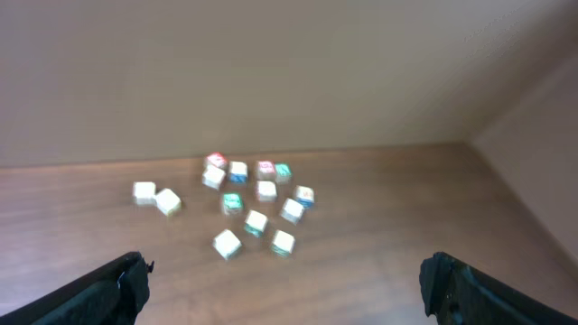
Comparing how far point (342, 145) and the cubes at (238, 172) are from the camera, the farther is point (342, 145).
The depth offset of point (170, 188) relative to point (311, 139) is -0.15 m.
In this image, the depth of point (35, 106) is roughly 0.43 m.
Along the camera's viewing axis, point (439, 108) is 0.78 m out.
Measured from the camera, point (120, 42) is 0.40 m away.
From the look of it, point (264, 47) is 0.47 m from the camera.
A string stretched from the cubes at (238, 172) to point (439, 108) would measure 0.56 m.
